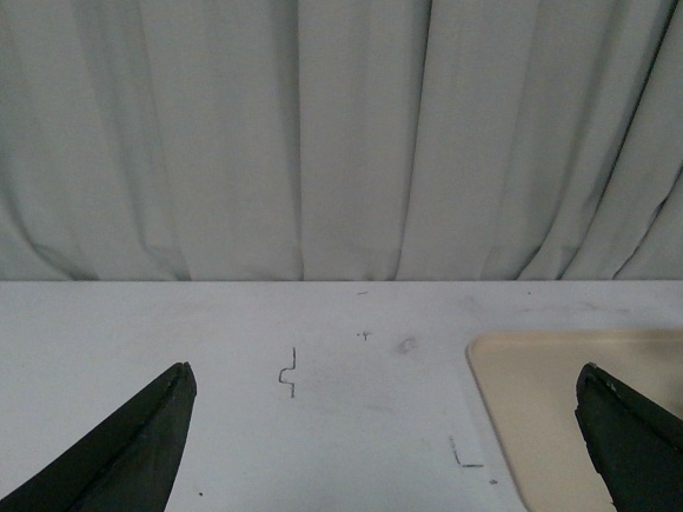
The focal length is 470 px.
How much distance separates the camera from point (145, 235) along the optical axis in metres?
0.558

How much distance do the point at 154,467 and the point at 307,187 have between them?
0.451 metres

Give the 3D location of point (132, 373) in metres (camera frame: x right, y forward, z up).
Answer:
(-0.208, 0.460, -0.117)

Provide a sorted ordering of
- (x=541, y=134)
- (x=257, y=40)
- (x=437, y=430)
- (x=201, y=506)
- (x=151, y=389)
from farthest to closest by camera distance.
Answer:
(x=541, y=134), (x=257, y=40), (x=437, y=430), (x=201, y=506), (x=151, y=389)

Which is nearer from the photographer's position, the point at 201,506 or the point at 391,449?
the point at 201,506

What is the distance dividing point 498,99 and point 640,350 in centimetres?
30.6

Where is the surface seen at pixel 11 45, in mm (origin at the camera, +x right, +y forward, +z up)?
(-306, 431, 195)

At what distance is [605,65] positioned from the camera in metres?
0.471

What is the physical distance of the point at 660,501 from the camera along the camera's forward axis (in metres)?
0.078

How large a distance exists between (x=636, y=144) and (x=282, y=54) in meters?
0.385

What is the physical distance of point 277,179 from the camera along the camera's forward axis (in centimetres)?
51.6

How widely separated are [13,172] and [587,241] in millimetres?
671

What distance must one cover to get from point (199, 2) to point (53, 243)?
0.341m

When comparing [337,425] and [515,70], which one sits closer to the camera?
[337,425]

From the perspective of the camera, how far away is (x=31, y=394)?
0.433 metres

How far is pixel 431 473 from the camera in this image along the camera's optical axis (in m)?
0.367

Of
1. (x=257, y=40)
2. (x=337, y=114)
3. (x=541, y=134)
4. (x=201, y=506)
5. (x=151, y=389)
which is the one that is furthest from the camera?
(x=541, y=134)

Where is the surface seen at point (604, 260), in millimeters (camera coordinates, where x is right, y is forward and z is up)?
(338, 607, -6)

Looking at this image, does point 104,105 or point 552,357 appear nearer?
point 104,105

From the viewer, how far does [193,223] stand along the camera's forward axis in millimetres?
541

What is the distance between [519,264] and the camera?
2.014 ft

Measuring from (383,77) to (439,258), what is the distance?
0.776 ft

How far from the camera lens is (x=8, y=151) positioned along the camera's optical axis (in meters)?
0.492
